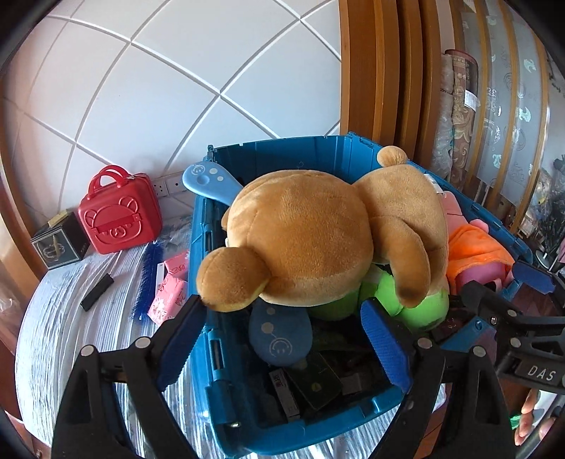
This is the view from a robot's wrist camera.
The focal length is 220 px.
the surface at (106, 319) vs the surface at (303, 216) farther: the surface at (106, 319)
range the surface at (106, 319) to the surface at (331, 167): 0.751 m
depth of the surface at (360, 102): 0.589 m
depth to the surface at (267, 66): 0.545 m
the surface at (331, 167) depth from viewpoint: 0.566 m
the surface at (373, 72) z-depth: 0.523 m
